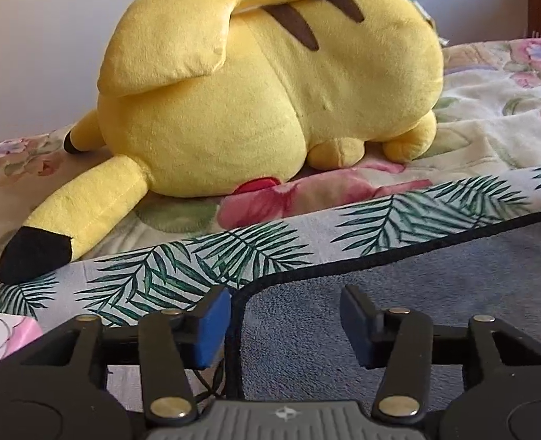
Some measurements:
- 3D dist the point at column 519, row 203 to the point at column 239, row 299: 23.6 cm
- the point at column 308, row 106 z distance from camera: 35.8 cm
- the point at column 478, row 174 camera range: 34.2 cm
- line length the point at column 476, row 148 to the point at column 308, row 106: 20.0 cm
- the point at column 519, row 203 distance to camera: 27.2 cm
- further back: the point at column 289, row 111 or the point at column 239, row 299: the point at column 289, row 111
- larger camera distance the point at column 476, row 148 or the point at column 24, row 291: the point at column 476, row 148
